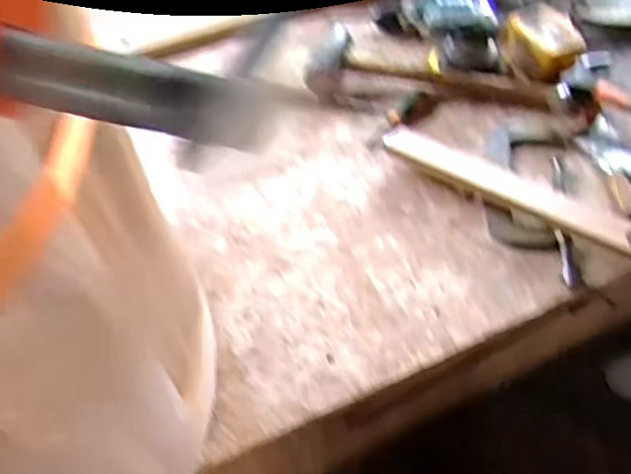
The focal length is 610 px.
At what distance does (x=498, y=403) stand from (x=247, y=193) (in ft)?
2.876

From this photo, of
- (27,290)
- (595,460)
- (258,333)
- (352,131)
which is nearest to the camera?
(27,290)

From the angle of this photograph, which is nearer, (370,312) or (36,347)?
(36,347)

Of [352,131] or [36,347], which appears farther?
[352,131]

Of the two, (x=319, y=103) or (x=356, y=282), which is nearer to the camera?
(x=356, y=282)

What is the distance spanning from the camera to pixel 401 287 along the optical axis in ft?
2.398

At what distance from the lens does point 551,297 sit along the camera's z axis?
2.293 feet

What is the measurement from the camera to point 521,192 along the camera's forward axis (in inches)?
30.91

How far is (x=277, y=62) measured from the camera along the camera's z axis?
36.73 inches

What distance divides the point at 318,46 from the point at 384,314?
44.8 cm

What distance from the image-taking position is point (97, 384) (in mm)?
411

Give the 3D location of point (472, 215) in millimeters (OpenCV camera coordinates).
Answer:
(200, -27, 780)

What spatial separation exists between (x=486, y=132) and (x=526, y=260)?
0.210m

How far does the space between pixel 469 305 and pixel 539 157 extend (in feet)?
0.782

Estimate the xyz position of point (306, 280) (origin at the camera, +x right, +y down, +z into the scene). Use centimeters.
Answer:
(-1.1, 5.3, 75.1)

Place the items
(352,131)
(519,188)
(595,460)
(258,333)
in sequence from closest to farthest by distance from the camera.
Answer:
(258,333), (519,188), (352,131), (595,460)

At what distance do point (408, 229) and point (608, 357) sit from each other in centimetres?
85.3

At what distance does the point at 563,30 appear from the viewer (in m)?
0.860

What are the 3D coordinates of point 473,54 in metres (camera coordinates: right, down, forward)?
(0.228, -0.263, 0.884)

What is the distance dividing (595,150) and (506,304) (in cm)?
26.1

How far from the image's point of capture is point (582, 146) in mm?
814

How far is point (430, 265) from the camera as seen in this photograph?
2.457 ft

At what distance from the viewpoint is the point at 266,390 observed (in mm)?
669
